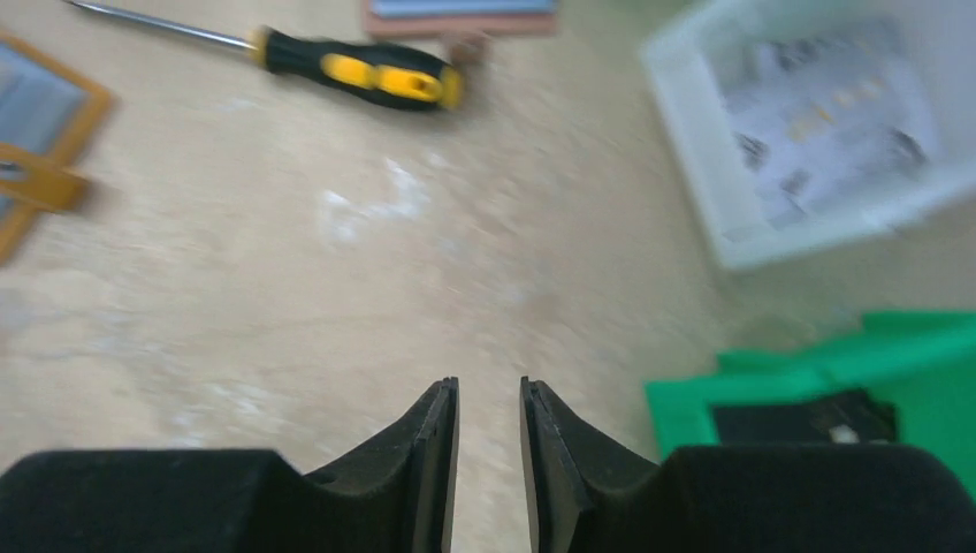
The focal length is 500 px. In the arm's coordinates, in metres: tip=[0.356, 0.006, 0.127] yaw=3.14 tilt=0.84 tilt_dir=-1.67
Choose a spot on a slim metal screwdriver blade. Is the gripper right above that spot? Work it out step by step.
Slim metal screwdriver blade: at (188, 31)
Going straight down, the gripper lands at: (469, 337)
Error right in the image ~ -0.142 m
Error up in the image ~ 0.157 m
Image right, in the arm's axes = (cos(yaw), sin(yaw)) = (cos(3.14), sin(3.14)) = (-1.000, 0.002)
Image up, in the arm's axes = (-sin(yaw), cos(yaw)) = (-0.002, -1.000)
Move = error right * image right + error up * image up = -0.142 * (-1.000, 0.002) + 0.157 * (-0.002, -1.000) = (0.142, -0.157) m
Goal = tip + move = (0.356, 0.006) + (0.142, -0.157) = (0.498, -0.151) m
Length of the move = sqrt(0.142**2 + (-0.157)**2) = 0.212 m
Lined up (within 0.02 m)? 0.212 >= 0.02, so no
